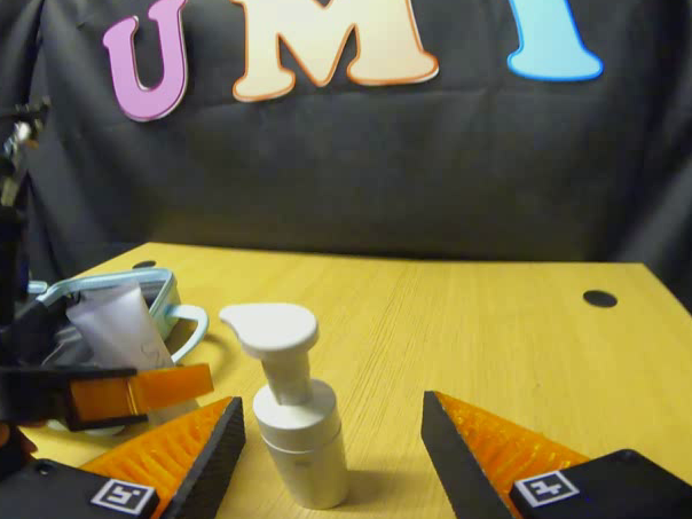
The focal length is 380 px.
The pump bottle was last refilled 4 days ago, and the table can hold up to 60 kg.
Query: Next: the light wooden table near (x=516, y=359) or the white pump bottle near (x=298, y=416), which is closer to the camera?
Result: the white pump bottle
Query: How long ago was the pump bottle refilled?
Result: 4 days ago
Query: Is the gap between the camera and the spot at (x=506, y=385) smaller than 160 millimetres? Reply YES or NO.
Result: NO
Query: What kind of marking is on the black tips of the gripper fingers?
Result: Black-and-white square marker tags
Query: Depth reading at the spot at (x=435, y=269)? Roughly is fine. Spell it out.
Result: six hundred thirty-four millimetres
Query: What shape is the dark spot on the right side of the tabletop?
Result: It is a round disc that looks like an oval from this angle.
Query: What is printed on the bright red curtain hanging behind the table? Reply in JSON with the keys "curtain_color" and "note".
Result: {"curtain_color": "black", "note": "The curtain is black, not bright red, and it has large colorful letters on it."}
